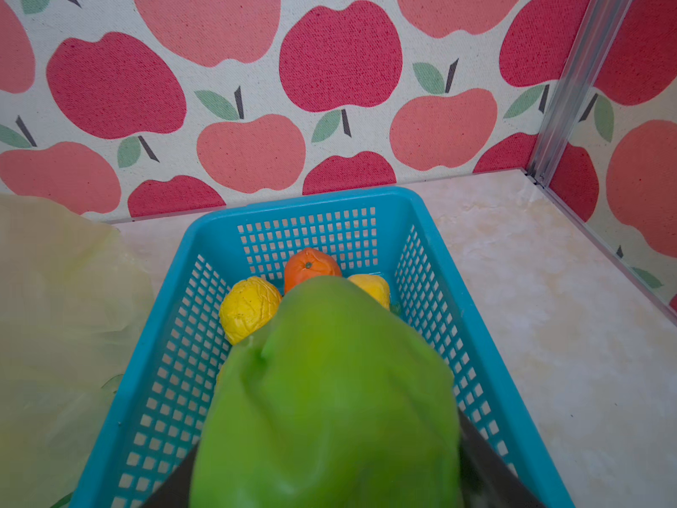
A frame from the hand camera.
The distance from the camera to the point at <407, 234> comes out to 32 centimeters.
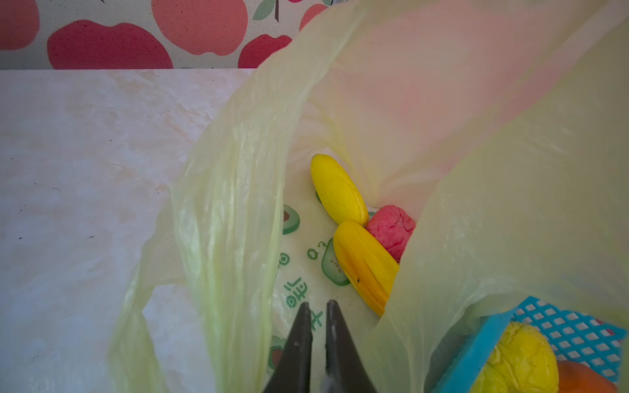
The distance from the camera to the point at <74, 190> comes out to 25 centimeters.
